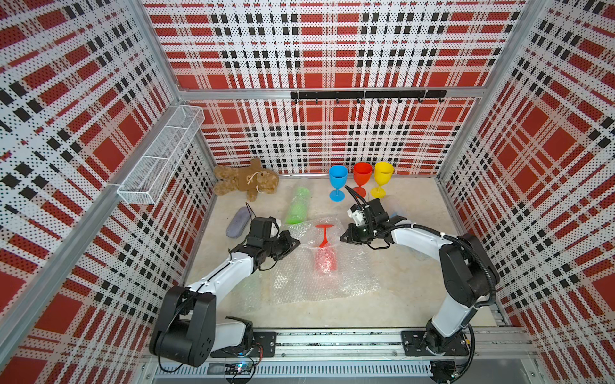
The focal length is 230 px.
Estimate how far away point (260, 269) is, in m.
0.727
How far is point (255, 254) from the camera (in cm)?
63.3
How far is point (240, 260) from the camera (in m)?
0.585
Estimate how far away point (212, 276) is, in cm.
50.5
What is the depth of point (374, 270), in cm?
86.4
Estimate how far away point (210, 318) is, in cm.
43.3
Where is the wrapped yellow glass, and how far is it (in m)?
(382, 177), 1.053 m
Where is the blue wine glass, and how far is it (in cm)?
(337, 195), 114.6 cm
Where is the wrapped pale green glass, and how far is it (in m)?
(250, 288), 0.787 m
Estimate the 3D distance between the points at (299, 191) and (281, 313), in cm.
50.2
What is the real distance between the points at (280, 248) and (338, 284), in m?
0.268
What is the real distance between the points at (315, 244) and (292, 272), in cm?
13.1
